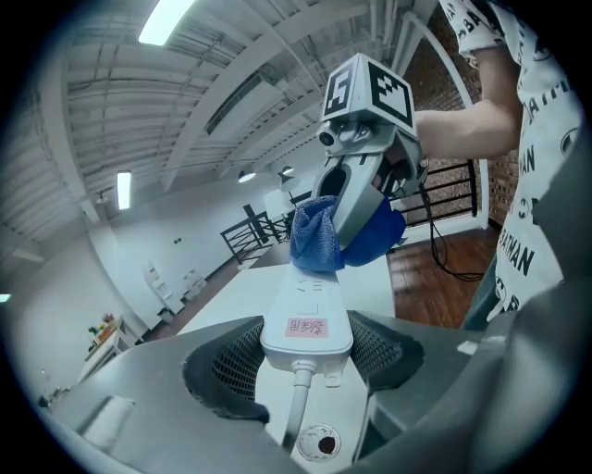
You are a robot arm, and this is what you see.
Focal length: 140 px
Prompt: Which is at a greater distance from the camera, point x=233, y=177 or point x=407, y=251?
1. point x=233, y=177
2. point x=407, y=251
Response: 1

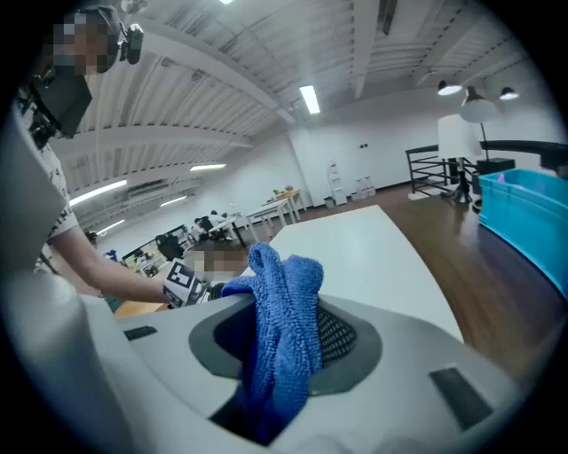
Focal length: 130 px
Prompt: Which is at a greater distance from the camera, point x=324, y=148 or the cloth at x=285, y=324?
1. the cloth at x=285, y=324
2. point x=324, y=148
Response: 2

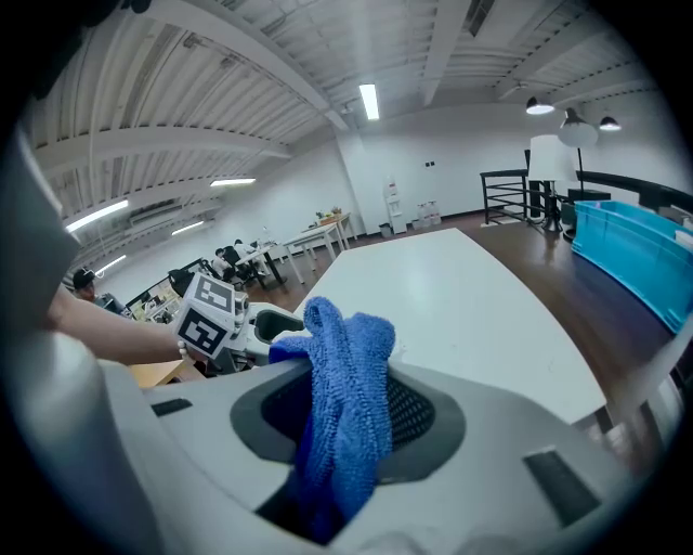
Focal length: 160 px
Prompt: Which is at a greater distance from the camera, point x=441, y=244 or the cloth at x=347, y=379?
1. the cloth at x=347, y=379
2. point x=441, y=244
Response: 2

